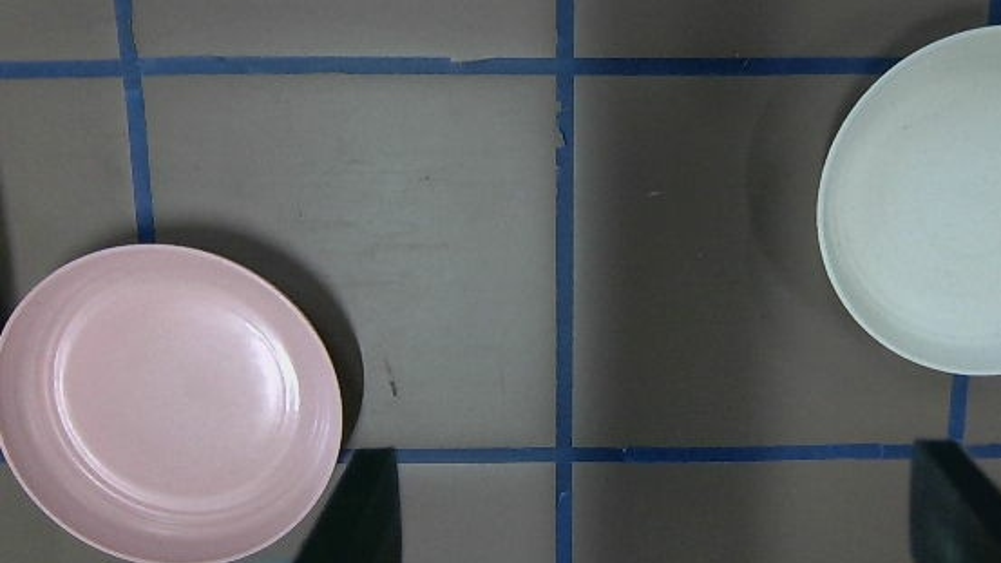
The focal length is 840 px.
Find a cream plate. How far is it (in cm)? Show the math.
Pixel: (987, 203)
Endpoints: (987, 28), (987, 373)
Size in pixels = 373 - 28 = 345 px
Actual size: about 20.1 cm
Distance from the camera = focal length * actual size / size in pixels = 840 * 20.1 / 345 = 48.9 cm
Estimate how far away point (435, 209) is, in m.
0.488
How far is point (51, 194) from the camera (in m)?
0.483
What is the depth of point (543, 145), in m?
0.482
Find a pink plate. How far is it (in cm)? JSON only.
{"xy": [171, 402], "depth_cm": 50.6}
